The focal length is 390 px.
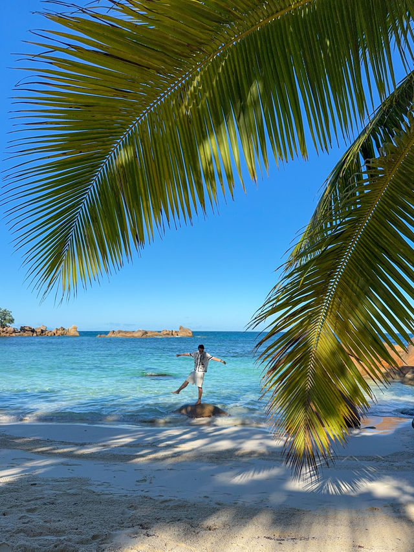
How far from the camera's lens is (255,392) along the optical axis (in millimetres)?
14617

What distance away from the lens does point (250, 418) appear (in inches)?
384

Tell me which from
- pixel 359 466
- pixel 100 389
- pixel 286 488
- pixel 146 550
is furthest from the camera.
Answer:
pixel 100 389

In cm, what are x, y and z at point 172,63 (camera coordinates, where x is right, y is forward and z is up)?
(-16, 176, 96)

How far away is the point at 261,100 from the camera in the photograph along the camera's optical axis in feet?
6.35

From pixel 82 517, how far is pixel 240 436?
4.50 meters

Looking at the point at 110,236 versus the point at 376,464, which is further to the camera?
the point at 376,464

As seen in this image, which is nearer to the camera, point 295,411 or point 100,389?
point 295,411

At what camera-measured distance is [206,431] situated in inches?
317

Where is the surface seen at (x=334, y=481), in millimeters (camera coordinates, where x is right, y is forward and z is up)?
(1629, 4984, -2614)

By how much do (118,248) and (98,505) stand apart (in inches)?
126

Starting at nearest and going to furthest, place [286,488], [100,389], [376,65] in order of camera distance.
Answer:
[376,65]
[286,488]
[100,389]

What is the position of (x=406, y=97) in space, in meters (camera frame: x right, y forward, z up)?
(1.92, 3.76, 1.72)

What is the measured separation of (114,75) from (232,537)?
3.58 meters

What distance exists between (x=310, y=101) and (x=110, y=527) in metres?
3.67

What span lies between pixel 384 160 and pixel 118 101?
1.51 m

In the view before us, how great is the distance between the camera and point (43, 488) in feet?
14.5

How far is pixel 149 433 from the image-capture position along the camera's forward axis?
26.0 feet

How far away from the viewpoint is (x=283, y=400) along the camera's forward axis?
2.52 meters

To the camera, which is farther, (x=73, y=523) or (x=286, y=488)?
(x=286, y=488)

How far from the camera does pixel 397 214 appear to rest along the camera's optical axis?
2158 mm

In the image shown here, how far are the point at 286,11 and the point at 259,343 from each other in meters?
1.69

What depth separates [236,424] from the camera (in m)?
9.20
